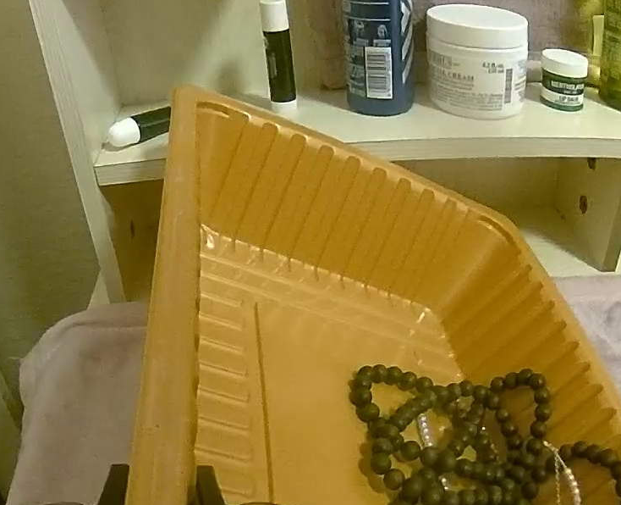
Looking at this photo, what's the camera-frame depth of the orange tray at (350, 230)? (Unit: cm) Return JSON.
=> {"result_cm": 34.0}
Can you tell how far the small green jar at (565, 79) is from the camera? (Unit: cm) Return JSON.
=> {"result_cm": 37.1}
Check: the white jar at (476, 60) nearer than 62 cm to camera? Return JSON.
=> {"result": true}
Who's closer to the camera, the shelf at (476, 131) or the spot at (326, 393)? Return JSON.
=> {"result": "spot at (326, 393)"}
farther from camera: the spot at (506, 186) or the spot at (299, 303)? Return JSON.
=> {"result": "spot at (506, 186)"}
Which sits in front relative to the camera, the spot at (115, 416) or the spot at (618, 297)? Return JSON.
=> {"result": "spot at (115, 416)"}
